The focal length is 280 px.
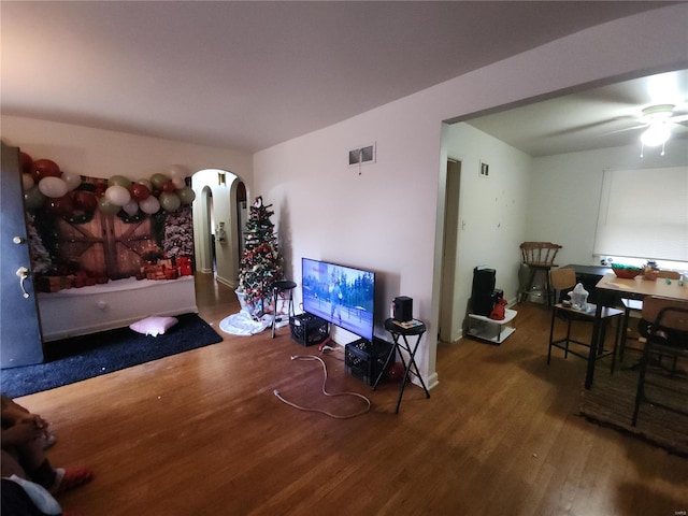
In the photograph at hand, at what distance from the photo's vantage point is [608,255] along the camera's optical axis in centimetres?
432

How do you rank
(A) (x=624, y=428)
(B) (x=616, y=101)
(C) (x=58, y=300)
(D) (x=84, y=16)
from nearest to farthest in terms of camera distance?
(D) (x=84, y=16)
(A) (x=624, y=428)
(B) (x=616, y=101)
(C) (x=58, y=300)

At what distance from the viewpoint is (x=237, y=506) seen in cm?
148

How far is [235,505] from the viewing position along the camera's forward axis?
1483 millimetres

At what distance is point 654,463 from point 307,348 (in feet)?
9.17

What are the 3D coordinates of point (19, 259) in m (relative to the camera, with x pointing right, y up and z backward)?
(-3.09, -0.02, -2.68)

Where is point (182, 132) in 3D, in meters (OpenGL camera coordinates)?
(-2.07, 1.60, -3.58)

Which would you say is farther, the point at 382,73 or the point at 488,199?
the point at 488,199

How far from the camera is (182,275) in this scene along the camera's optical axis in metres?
4.24

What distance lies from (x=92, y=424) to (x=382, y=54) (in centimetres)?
326

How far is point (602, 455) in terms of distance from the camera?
5.92ft

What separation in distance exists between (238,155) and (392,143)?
9.99 ft

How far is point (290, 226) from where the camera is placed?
403 cm

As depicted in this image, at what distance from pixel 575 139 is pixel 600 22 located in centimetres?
285

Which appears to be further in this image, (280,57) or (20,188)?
(20,188)

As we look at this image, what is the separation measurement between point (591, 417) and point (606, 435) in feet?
0.53

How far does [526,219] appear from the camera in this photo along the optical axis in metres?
4.99

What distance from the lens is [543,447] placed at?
1.87 metres

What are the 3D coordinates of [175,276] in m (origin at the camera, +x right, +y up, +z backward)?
(-2.49, -0.28, -4.15)

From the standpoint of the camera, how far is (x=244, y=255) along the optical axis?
3.97 m

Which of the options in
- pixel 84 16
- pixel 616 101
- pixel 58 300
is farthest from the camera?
pixel 58 300

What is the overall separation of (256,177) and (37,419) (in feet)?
12.9

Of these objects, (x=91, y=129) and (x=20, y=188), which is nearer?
(x=20, y=188)
